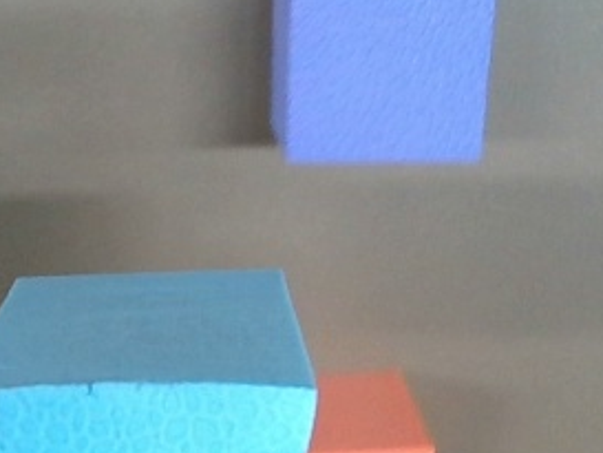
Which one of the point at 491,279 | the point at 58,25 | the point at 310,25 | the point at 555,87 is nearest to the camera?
the point at 310,25

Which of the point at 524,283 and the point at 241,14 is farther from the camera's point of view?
the point at 524,283

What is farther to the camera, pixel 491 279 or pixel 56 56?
pixel 491 279

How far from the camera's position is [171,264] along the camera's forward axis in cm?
32.6

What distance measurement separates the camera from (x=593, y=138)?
0.33 m

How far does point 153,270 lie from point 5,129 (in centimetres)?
7.7

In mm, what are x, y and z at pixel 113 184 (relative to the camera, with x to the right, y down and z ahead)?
(-70, -16, 313)

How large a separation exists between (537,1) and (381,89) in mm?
93

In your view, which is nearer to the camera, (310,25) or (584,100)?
(310,25)

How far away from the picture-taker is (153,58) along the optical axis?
300mm

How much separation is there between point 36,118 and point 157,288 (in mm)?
147

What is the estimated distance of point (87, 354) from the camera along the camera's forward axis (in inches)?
5.73

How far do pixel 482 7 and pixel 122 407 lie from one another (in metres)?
0.17

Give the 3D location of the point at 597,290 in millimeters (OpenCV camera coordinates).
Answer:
(114, 25, 350)

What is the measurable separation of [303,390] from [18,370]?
4.7cm

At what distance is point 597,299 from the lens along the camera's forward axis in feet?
1.15

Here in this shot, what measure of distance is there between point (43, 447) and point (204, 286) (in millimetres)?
57

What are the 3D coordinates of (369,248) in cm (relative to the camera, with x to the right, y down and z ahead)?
(2.5, 0.8, 33.4)

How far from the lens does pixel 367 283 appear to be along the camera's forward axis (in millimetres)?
338

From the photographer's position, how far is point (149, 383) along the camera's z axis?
13.6cm

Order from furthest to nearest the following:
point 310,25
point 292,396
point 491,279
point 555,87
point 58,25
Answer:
point 491,279, point 555,87, point 58,25, point 310,25, point 292,396

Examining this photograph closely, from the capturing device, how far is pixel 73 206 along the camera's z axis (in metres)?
0.31

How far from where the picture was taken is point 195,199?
1.046 feet
